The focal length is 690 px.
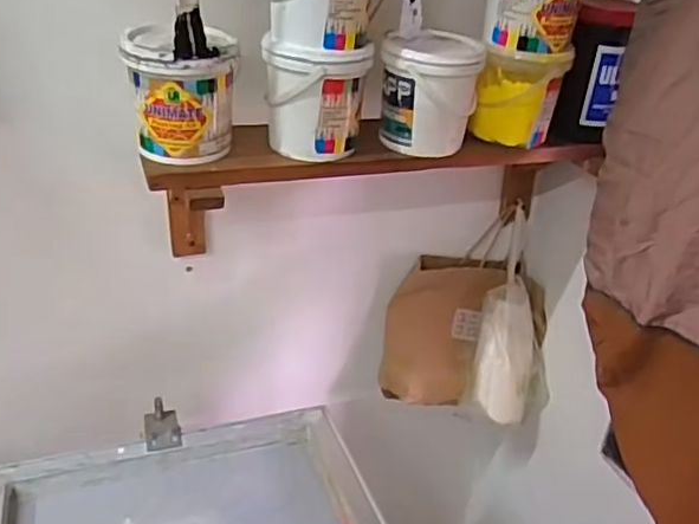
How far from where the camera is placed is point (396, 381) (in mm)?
1181

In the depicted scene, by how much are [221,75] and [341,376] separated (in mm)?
649

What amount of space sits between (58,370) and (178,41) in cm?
58.7

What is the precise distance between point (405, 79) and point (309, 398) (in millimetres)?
634

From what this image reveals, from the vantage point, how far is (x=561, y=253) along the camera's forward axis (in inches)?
44.47

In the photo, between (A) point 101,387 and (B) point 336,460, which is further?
(A) point 101,387

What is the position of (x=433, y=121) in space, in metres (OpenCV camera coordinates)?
(0.100, -0.168, 0.826)

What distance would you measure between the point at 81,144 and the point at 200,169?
0.239 metres

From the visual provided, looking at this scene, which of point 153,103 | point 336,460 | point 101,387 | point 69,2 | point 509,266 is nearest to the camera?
point 153,103

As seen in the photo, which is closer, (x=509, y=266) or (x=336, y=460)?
(x=336, y=460)

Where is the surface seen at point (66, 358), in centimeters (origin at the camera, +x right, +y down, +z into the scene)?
(-42.8, 14.7, 105.1)

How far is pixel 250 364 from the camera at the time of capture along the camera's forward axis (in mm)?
1154

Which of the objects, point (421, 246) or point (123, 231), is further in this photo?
point (421, 246)

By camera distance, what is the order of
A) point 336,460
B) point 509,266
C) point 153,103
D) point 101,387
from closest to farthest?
point 153,103, point 336,460, point 101,387, point 509,266

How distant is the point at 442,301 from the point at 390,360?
0.136 meters

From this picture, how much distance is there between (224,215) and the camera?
1012 mm

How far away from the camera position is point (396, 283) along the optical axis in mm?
1172

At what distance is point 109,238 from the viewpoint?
3.206 ft

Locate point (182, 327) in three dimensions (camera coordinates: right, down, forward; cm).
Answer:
(-25.8, 10.1, 107.5)

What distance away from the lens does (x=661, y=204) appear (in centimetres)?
66.3

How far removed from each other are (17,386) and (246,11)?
2.172 feet

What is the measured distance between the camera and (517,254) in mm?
1182

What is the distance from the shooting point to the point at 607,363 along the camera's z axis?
778 millimetres
